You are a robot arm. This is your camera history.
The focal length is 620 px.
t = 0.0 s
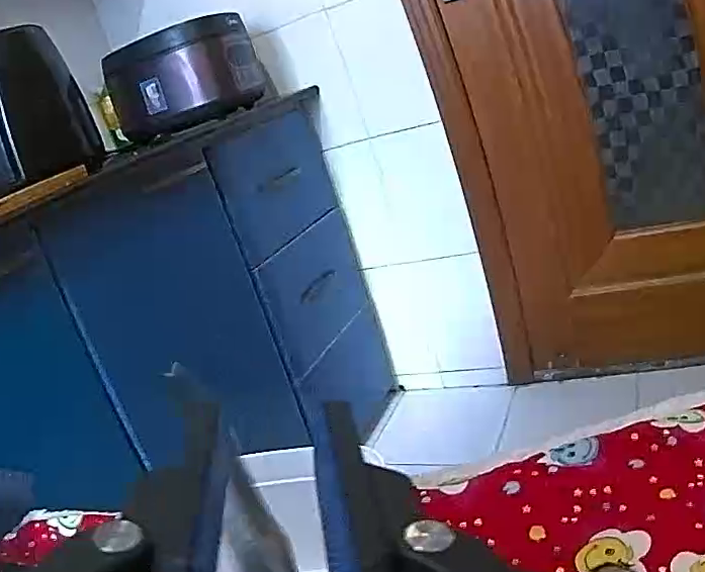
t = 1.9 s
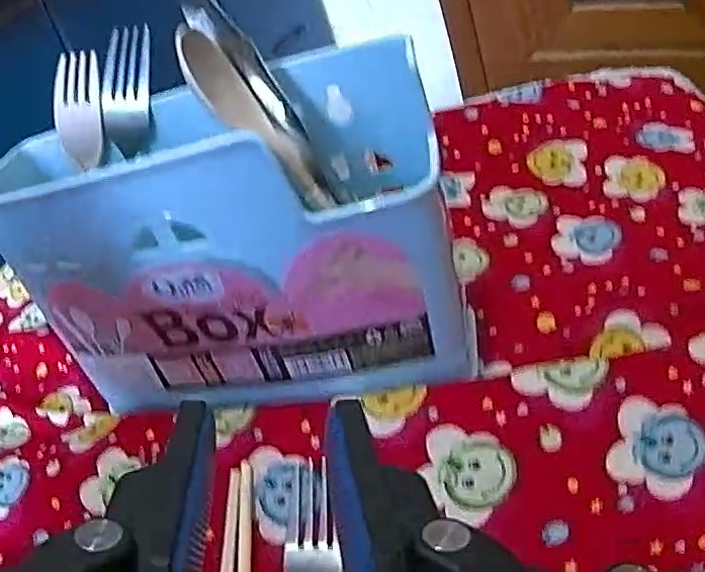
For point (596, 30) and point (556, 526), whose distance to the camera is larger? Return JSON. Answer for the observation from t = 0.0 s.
{"estimate": "point (596, 30)"}
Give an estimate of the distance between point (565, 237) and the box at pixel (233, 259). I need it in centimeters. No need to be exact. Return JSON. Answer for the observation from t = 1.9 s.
{"estimate_cm": 19}
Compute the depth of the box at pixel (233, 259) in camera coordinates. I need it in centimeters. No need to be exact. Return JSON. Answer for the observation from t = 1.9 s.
{"estimate_cm": 22}
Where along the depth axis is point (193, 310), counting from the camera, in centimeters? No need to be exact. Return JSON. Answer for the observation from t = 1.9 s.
{"estimate_cm": 24}
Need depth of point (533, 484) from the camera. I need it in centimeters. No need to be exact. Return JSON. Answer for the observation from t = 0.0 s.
{"estimate_cm": 33}
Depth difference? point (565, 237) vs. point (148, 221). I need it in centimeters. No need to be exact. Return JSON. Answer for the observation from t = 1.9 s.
{"estimate_cm": 11}
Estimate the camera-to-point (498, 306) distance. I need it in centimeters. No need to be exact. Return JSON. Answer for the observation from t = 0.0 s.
{"estimate_cm": 139}
